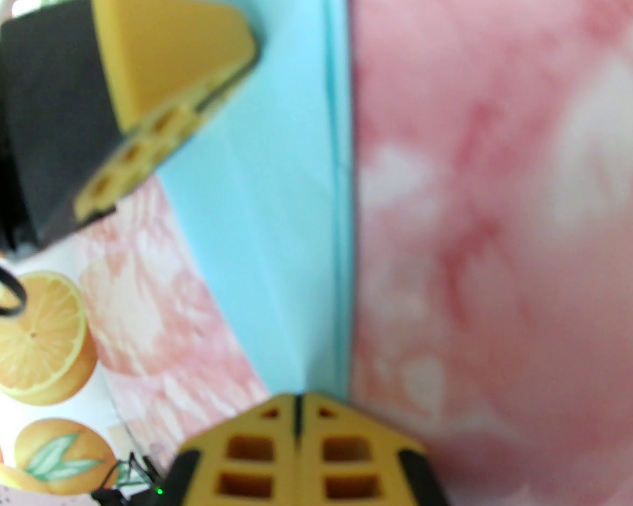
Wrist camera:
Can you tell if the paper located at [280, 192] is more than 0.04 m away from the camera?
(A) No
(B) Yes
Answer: B
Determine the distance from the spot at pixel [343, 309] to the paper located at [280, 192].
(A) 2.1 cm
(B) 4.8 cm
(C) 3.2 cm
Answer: C
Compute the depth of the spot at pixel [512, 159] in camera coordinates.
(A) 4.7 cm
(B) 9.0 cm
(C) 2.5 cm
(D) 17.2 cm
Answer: A
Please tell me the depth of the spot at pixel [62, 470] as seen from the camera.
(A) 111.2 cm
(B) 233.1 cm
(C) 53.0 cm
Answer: C
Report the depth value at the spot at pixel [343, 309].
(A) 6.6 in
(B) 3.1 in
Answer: B
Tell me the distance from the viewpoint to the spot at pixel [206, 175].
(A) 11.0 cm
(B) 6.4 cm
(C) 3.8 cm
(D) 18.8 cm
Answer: A
